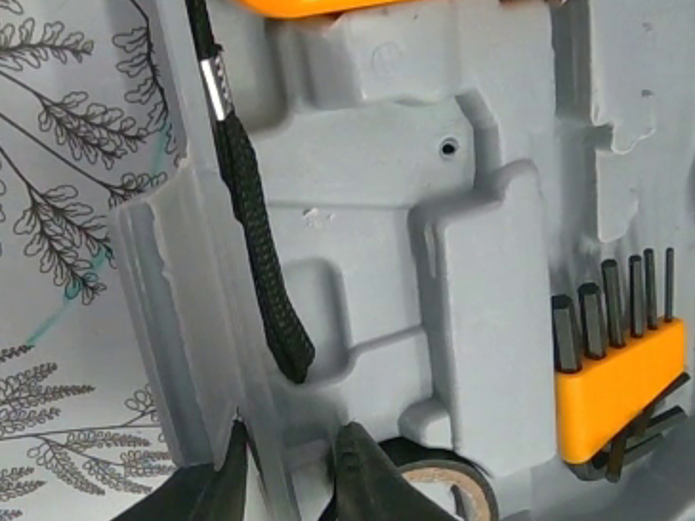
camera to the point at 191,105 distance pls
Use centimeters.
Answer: The depth is 11.6 cm.
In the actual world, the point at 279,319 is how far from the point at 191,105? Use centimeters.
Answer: Straight line: 4.0 cm.
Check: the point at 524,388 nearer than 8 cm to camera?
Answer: no
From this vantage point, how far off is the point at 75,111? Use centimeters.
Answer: Its depth is about 12.3 cm.
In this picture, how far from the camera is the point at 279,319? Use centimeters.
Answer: About 13.3 cm.
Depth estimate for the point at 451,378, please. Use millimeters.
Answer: Around 145 mm.
